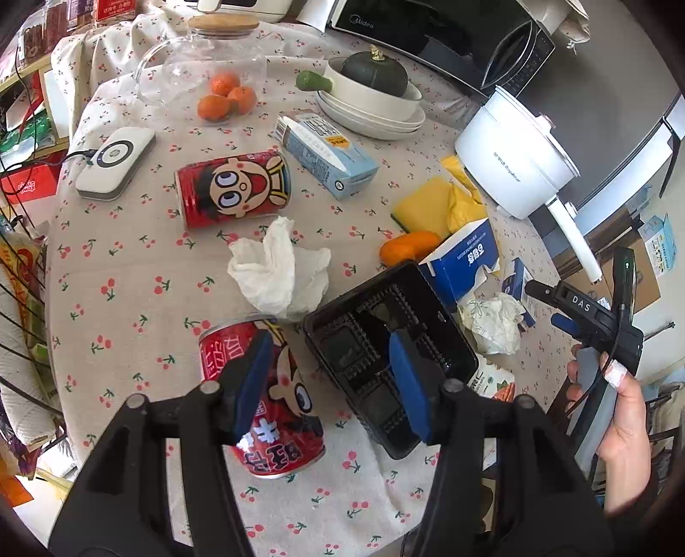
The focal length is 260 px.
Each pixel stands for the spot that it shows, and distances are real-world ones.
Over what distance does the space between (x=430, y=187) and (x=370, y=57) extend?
21.7cm

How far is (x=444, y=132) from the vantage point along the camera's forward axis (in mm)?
471

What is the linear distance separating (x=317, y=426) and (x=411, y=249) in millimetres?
157

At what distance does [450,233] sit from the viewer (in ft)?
0.830

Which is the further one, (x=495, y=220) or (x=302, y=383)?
(x=495, y=220)

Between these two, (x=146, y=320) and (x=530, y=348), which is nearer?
(x=146, y=320)

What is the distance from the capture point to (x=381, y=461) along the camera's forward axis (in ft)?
0.512

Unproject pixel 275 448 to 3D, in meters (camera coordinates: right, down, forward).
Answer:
(-0.026, 0.085, 0.102)

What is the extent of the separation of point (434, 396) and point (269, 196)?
172mm

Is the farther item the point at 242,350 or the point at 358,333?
the point at 358,333

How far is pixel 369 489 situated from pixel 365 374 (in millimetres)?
98

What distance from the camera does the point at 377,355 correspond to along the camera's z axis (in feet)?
0.518

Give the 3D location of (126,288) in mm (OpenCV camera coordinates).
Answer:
(-148, 14, 148)

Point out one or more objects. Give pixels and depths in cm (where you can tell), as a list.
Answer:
- red drink can (274, 411): 11.2 cm
- crumpled white tissue (278, 269): 16.7 cm
- black plastic tray (385, 347)
- milk carton (325, 154): 23.7 cm
- squash (374, 73): 28.0 cm

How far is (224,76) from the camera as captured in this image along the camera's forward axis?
26.6 cm

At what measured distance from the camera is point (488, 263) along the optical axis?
9.37 inches

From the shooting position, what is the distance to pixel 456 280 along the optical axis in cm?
22.0

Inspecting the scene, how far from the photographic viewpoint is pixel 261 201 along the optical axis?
189 mm
